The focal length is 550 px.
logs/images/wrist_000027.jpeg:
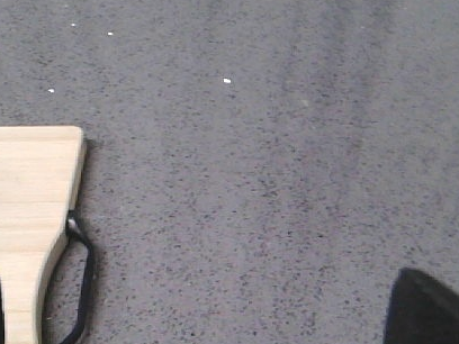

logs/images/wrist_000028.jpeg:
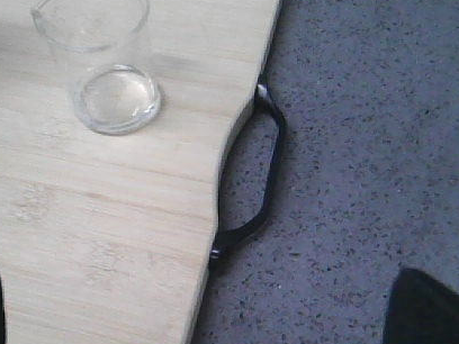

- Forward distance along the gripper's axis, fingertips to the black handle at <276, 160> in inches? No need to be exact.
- 6 inches
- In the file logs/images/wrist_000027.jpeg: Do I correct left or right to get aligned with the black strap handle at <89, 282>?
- Left
